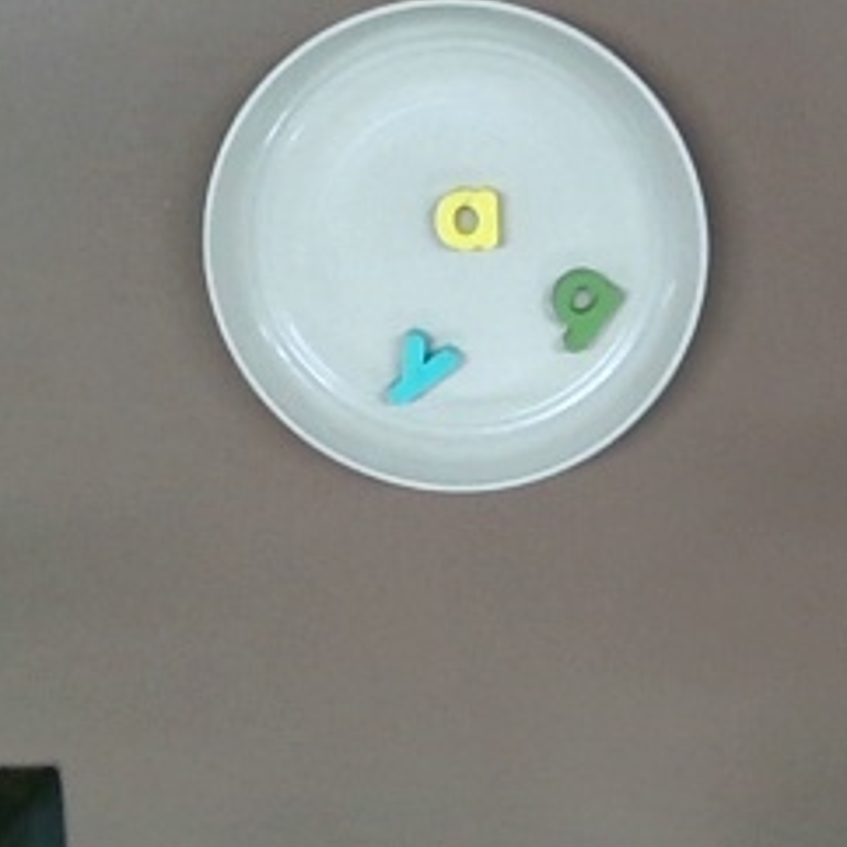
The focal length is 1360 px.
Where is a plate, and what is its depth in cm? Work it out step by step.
Pixel: (460, 246)
Endpoints: (279, 67), (633, 421)
Size in the image = sqrt((633 - 279)^2 + (421 - 67)^2) = 501 px
Real size: about 19.9 cm
Distance from the camera = focal length * real size / size in the image = 1360 * 19.9 / 501 = 54.0 cm
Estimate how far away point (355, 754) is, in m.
0.623
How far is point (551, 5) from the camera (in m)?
0.535
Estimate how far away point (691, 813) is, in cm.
62.9
